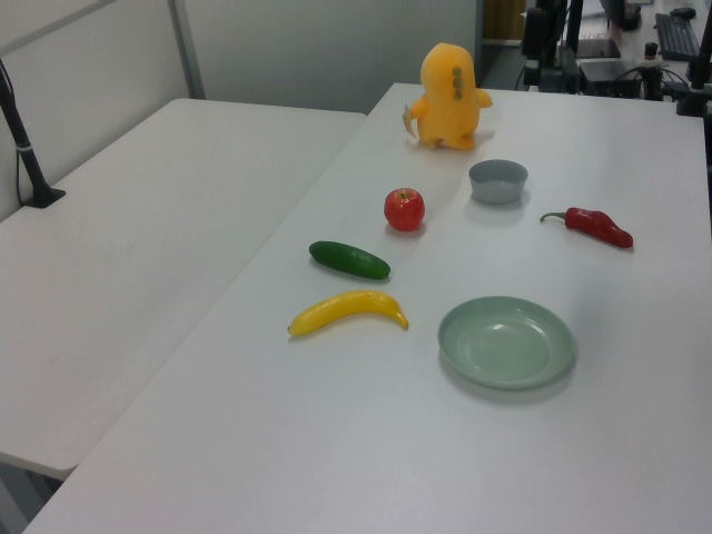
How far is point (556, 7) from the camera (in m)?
0.935
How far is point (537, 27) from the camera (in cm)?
89.2
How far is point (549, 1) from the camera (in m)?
0.899
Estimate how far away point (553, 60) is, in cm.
101.0
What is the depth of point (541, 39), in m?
0.892
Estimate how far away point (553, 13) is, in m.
0.921
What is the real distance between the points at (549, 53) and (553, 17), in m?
0.093
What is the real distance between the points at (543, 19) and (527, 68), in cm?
7.1
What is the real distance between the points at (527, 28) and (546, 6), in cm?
4.2
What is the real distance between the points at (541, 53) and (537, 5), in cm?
6.6
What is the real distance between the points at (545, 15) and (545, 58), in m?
0.141
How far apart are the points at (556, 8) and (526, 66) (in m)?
0.092
